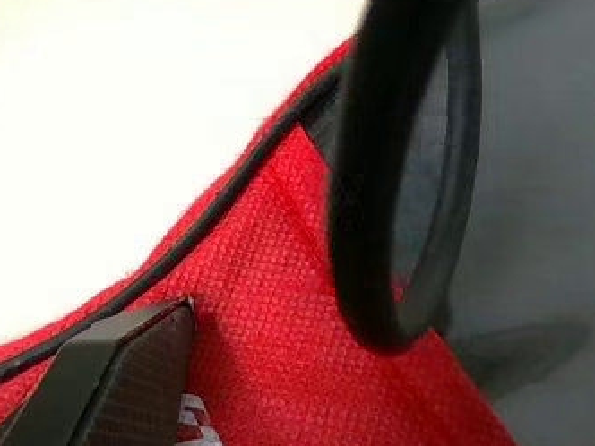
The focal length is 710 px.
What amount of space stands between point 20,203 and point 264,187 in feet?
0.14

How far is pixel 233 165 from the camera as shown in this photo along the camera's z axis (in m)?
0.12

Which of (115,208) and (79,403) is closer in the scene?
(79,403)

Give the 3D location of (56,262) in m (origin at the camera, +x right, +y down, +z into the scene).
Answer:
(-0.040, 0.007, 0.120)

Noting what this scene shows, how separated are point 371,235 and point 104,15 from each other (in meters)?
0.12

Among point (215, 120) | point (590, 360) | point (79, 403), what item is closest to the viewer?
point (79, 403)

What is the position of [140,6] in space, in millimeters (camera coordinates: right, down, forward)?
(-34, -47, 160)

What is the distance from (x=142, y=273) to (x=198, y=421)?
0.098 ft

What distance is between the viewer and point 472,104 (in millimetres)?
119

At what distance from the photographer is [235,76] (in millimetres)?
143

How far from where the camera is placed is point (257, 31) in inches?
5.96

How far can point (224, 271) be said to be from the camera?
110 millimetres

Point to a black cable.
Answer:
(409,99)

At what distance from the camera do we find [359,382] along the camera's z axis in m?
0.10

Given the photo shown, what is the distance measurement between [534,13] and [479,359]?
0.07m

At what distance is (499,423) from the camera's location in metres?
0.09

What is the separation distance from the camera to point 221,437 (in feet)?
0.31

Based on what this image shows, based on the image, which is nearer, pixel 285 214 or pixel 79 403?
pixel 79 403
